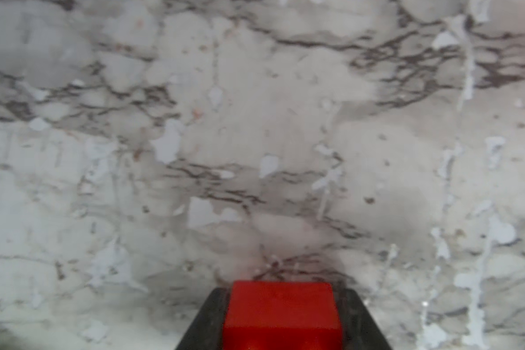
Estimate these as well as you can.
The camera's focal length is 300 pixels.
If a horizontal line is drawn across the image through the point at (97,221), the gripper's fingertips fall below it.
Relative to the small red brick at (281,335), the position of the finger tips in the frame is higher.
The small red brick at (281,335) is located 0.9 in from the end effector's fingertips.
